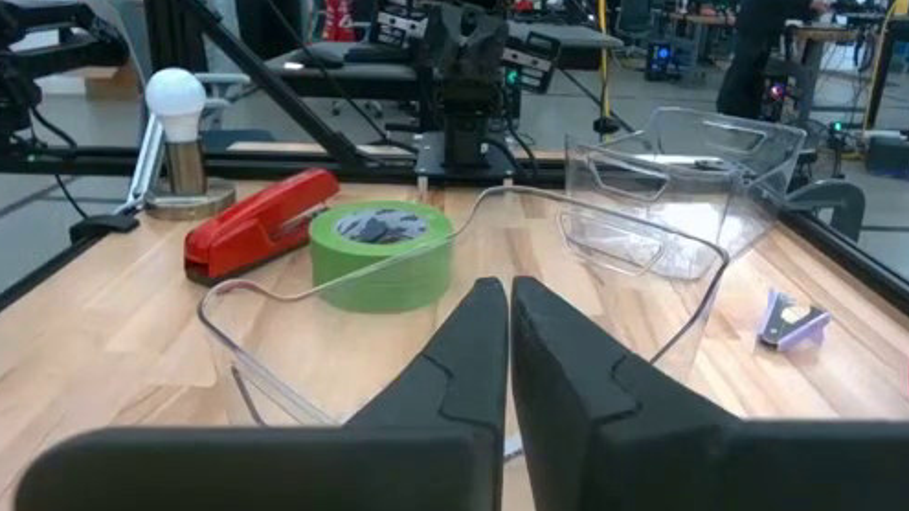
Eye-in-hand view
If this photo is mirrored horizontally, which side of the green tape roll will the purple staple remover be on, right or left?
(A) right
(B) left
B
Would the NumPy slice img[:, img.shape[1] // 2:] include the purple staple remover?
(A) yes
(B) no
A
